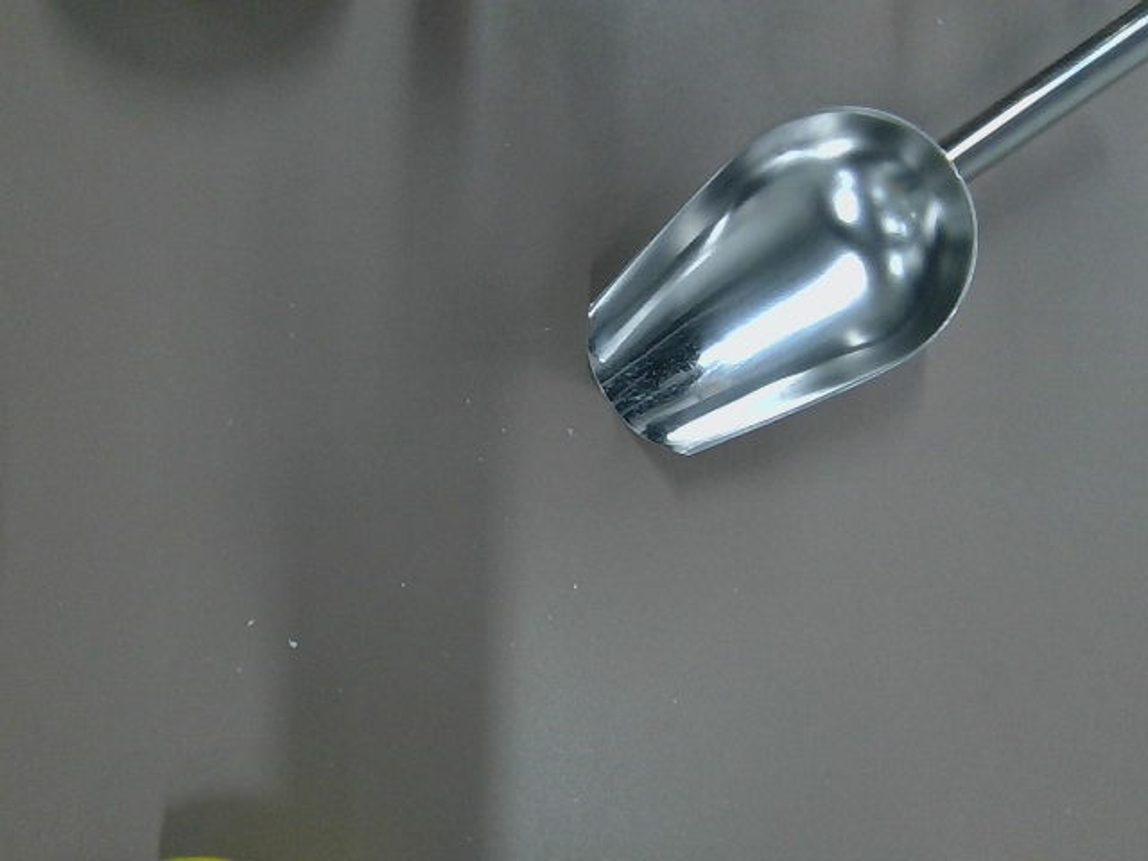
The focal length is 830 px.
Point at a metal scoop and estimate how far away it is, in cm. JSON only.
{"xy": [790, 277], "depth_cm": 31.3}
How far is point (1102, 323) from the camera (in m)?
0.331
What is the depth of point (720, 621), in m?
0.335
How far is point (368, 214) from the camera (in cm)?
33.9
